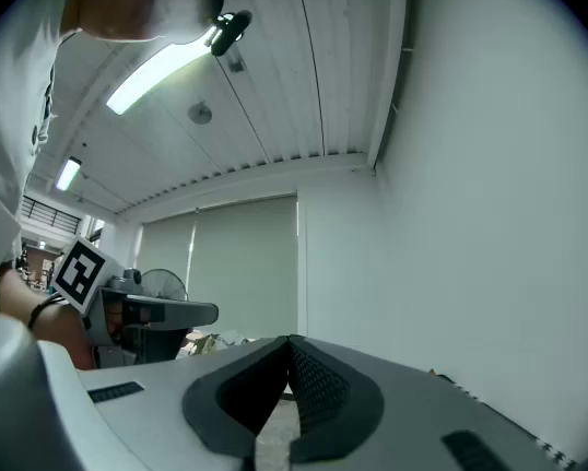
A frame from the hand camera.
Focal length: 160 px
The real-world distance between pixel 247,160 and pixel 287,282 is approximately 6.2 ft.
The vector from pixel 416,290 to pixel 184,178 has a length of 12.0 ft.
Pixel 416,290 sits 4.1 ft from the camera.
